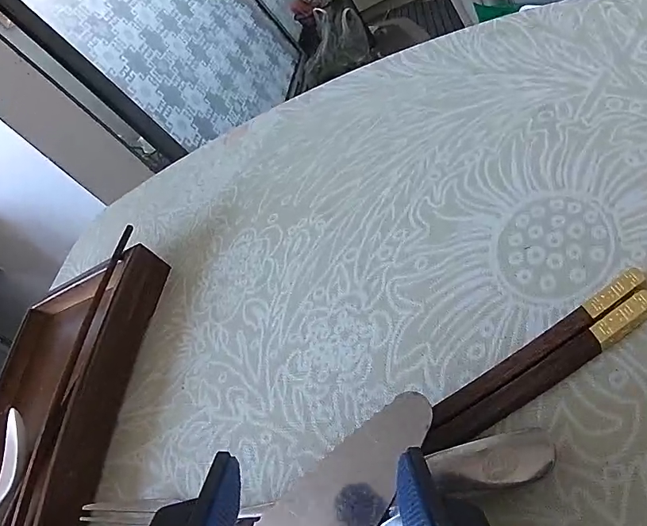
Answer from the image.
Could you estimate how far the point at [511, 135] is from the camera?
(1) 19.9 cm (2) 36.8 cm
1
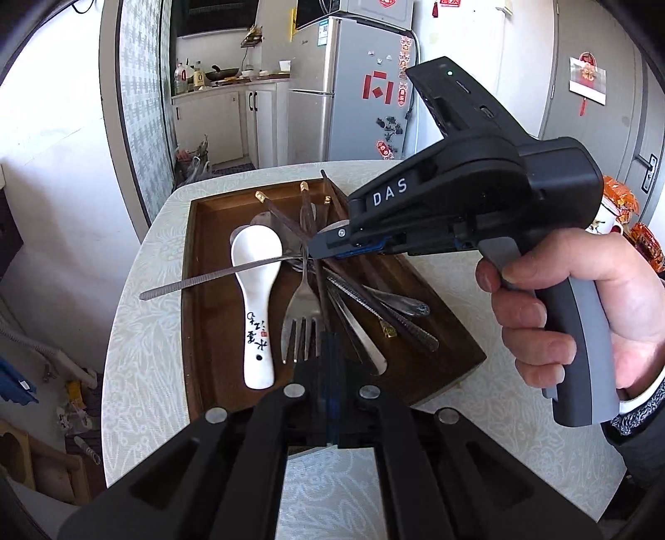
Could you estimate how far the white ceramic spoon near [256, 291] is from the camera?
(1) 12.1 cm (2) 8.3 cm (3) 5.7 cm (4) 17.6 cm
4
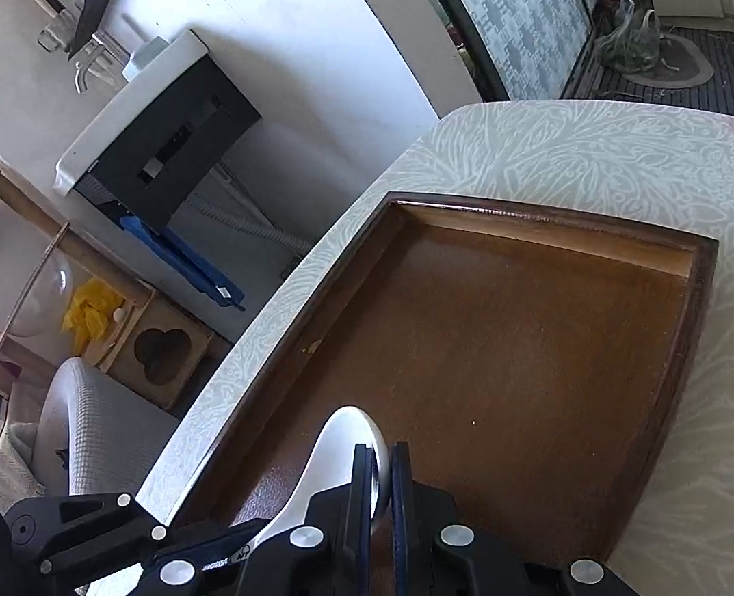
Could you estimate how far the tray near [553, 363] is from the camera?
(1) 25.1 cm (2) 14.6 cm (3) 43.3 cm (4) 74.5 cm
2
